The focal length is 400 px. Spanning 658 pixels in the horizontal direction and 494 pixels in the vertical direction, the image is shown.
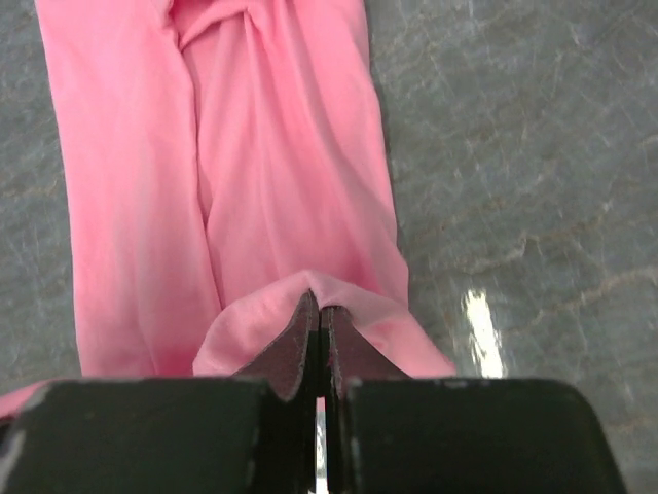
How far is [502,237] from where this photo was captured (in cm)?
23.0

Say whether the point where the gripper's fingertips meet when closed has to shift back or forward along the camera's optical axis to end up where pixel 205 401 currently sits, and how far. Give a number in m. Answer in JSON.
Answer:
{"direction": "back", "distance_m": 0.116}

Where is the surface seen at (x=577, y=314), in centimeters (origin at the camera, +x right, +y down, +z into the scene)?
(13.8, 3.7, 21.9)

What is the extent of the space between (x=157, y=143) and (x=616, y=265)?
28.5cm

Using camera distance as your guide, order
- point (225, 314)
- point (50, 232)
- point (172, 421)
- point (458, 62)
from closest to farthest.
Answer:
1. point (172, 421)
2. point (225, 314)
3. point (458, 62)
4. point (50, 232)

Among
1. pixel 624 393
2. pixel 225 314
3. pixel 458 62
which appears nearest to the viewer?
pixel 225 314

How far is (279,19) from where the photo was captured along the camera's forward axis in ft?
0.825

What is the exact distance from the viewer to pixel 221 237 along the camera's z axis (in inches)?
10.08

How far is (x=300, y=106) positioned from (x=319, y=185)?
0.051m

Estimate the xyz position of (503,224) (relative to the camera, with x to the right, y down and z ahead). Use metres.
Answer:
(0.101, -0.013, 0.231)

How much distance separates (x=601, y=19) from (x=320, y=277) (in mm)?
228

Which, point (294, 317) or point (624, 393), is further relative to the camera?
point (624, 393)

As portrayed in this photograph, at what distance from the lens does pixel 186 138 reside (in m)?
0.262

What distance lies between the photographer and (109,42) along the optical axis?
0.276 m

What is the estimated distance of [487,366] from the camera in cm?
22.6

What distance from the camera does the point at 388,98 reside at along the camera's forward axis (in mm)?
250

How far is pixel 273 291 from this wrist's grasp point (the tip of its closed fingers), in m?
0.025

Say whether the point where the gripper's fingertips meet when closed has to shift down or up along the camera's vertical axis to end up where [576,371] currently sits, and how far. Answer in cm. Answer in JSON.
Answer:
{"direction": "down", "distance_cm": 4.6}

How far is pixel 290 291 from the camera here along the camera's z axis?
0.161 meters

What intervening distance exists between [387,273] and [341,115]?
0.098m

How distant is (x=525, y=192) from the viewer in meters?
0.229

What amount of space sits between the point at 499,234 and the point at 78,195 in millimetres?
279

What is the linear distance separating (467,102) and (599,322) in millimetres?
145

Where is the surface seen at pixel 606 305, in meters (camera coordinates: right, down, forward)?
(0.152, 0.031, 0.217)

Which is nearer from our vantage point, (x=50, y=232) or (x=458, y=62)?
(x=458, y=62)

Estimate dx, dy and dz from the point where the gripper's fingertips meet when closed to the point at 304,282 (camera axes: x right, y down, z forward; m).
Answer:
(-0.007, -0.007, 0.008)
